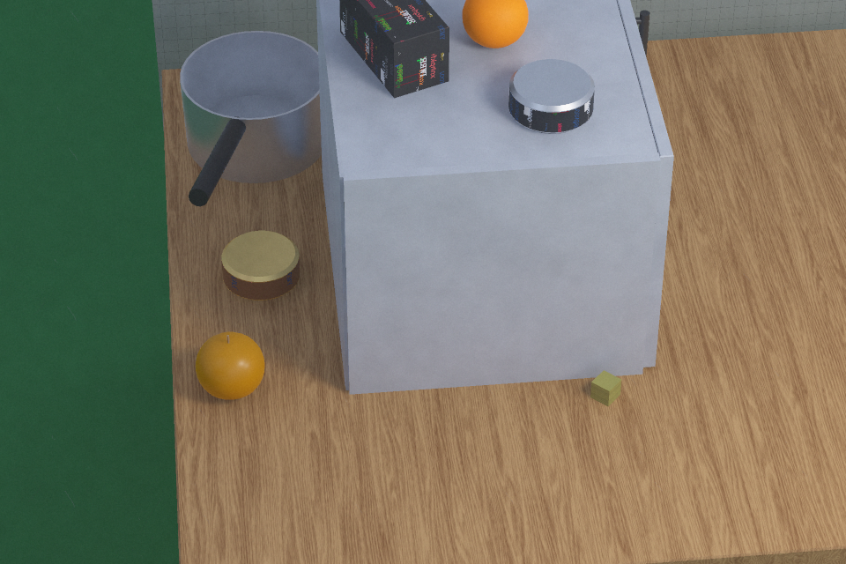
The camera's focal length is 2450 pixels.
Q1. How much farther into the scene does the pot seen at (250, 91) lie than the block seen at (605, 388)? Reply in plain English.
A1. Approximately 40 centimetres.

Q2. Compute the norm of the vector from the surface at (490, 143) to the block seen at (605, 388). Reply in plain English.
A2. Straight line: 30 centimetres.

Q3. Need depth of the can seen at (551, 96) from the camera. Reply in plain English.
A3. Somewhere near 242 centimetres.

Q4. How do the surface at (305, 275) and the surface at (43, 539) compare, which is closer to the camera? Reply in plain English.
A4. The surface at (305, 275) is closest.

